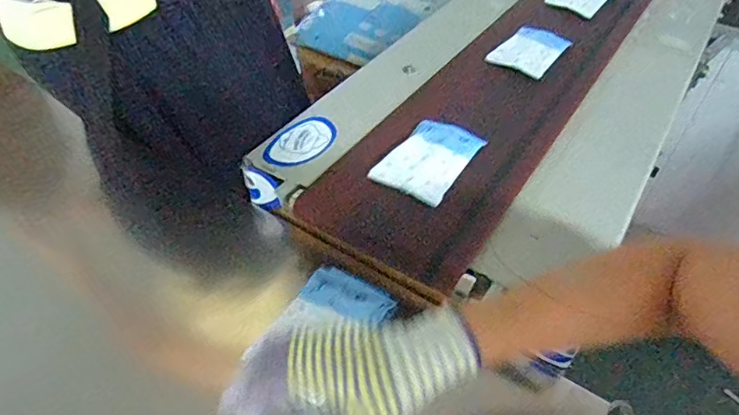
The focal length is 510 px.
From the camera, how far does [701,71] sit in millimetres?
1078

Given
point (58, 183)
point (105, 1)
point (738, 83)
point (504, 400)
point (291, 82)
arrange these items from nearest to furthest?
point (105, 1) → point (504, 400) → point (291, 82) → point (58, 183) → point (738, 83)

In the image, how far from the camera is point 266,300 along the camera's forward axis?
765 millimetres

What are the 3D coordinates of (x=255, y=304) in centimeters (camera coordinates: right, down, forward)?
(-16.9, 14.7, 77.7)

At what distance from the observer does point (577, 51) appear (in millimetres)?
821

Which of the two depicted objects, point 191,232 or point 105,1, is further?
point 191,232

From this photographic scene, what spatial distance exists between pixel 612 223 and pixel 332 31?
0.813 m

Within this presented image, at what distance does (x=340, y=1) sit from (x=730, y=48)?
36.71 inches

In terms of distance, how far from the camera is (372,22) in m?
1.269

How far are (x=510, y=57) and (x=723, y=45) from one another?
0.722m

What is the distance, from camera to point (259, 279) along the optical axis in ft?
2.450

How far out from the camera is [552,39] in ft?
2.579

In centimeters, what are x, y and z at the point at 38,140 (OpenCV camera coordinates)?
(-56.7, -11.3, 94.9)

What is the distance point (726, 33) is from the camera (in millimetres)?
1095

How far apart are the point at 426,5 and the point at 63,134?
2.982 feet

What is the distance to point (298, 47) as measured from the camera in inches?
50.41

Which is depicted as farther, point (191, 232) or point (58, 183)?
point (58, 183)

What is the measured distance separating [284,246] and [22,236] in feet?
1.850

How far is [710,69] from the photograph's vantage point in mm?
1128

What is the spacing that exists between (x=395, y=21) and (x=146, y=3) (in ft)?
2.792

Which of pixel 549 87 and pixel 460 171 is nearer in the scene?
pixel 460 171

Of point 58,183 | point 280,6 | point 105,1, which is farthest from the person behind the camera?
point 280,6

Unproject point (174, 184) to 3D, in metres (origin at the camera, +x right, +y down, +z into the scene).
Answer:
(-0.249, -0.028, 0.685)
